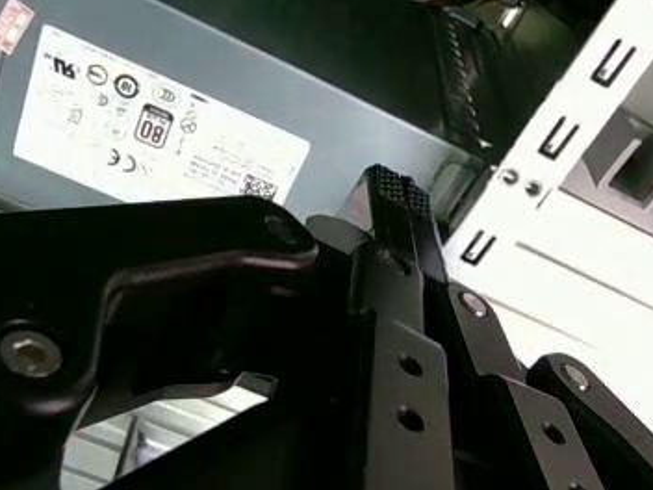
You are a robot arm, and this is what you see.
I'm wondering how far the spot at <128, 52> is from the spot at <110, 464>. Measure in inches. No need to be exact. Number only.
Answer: 16
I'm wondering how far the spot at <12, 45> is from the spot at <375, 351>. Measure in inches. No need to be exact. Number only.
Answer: 6
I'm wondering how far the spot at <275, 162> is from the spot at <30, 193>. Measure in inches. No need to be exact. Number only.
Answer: 3
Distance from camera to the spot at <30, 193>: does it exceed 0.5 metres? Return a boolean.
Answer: False
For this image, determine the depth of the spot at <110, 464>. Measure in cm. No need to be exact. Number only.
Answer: 53
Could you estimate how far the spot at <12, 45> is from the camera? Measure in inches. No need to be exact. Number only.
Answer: 8
